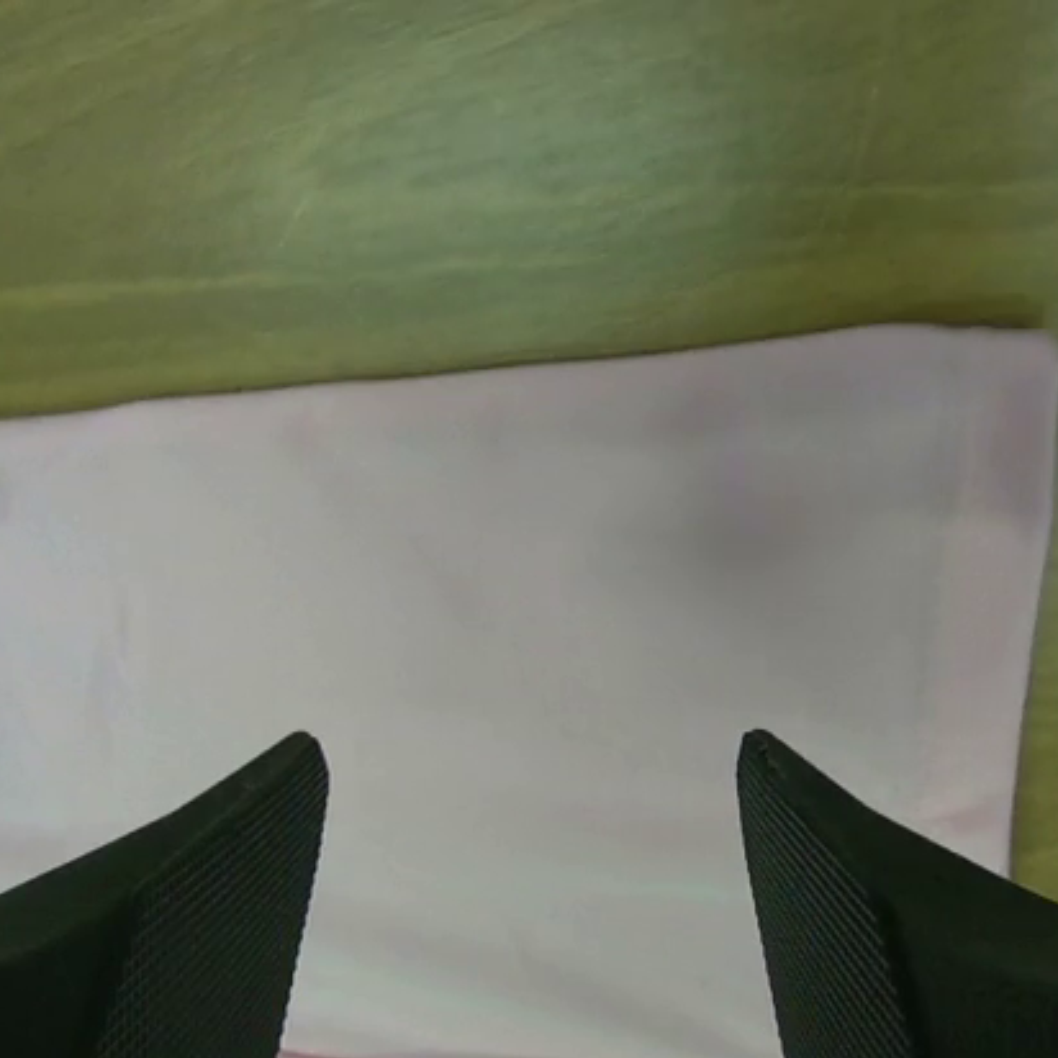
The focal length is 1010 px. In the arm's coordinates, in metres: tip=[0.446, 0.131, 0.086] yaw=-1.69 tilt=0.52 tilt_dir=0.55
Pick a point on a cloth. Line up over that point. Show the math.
Cloth: pixel (512, 540)
Where the gripper would land: (647, 576)
Error right in the image ~ -0.029 m
Error up in the image ~ 0.005 m
Image right, in the arm's axes = (cos(yaw), sin(yaw)) = (cos(-1.69), sin(-1.69)) = (-0.119, -0.993)
Image up, in the arm's axes = (-sin(yaw), cos(yaw)) = (0.993, -0.119)
Move = error right * image right + error up * image up = -0.029 * (-0.119, -0.993) + 0.005 * (0.993, -0.119) = (0.008, 0.028) m
Target = tip + move = (0.446, 0.131) + (0.008, 0.028) = (0.454, 0.159) m
Length of the move = sqrt(0.008**2 + 0.028**2) = 0.029 m
Lined up already (within 0.02 m)? 0.029 >= 0.02, so no
